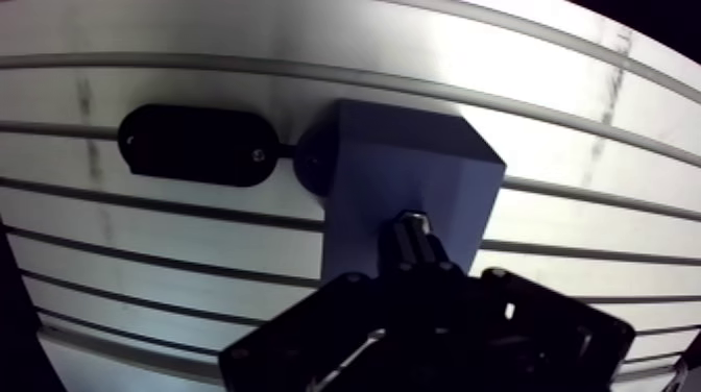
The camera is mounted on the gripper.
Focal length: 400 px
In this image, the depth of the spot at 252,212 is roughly 26.4 centimetres.
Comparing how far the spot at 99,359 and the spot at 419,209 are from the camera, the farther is the spot at 99,359.
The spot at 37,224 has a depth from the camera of 26.8 centimetres.
